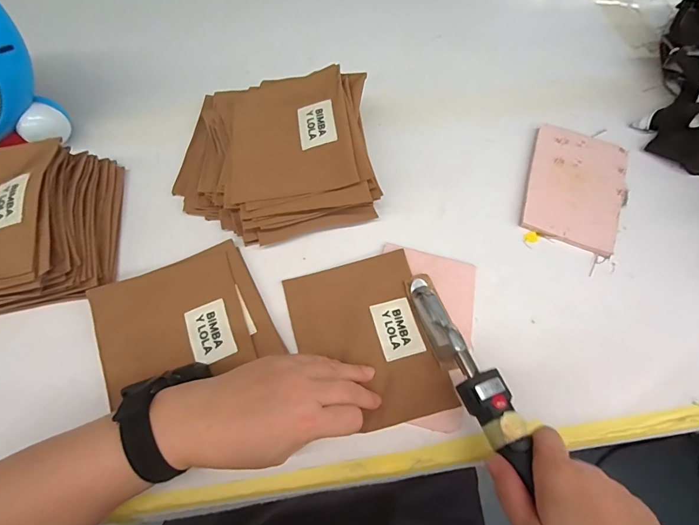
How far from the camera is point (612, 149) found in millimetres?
511

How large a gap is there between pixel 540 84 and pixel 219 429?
656 millimetres

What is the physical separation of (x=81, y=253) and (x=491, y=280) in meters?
0.43

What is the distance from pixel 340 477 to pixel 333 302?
0.16 metres

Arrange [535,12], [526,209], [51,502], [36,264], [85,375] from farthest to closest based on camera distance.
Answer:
[535,12] → [526,209] → [85,375] → [36,264] → [51,502]

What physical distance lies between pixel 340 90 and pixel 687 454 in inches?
51.47

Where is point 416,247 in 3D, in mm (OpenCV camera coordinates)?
(76, -17, 432)

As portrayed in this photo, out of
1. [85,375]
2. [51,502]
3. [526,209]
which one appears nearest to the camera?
[51,502]

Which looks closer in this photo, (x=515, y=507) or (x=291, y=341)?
(x=515, y=507)

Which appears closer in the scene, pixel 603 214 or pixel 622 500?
pixel 622 500

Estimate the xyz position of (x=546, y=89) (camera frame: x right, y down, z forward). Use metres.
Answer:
(0.306, -0.269, 0.599)

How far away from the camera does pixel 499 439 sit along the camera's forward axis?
29.3 cm

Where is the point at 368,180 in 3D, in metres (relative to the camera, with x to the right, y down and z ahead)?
(0.020, -0.087, 0.402)

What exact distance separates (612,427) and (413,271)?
233 millimetres

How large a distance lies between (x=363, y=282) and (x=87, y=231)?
298 mm

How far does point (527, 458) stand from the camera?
11.13 inches

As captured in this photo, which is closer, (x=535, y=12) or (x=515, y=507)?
(x=515, y=507)

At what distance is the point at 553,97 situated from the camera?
1.931ft

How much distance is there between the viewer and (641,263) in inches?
17.35

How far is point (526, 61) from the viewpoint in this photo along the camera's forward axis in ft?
2.09

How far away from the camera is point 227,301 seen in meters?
0.38

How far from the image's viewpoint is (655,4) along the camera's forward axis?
0.70 metres

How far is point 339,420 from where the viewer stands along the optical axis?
28.3cm
